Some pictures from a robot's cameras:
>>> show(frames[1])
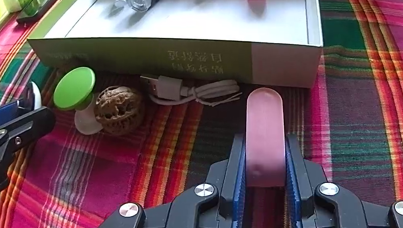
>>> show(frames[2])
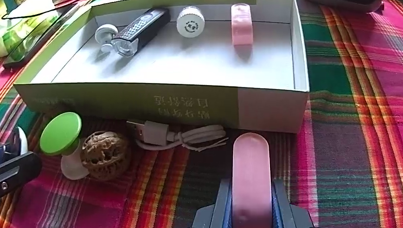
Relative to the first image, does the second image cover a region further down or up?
Up
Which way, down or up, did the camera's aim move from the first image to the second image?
Up
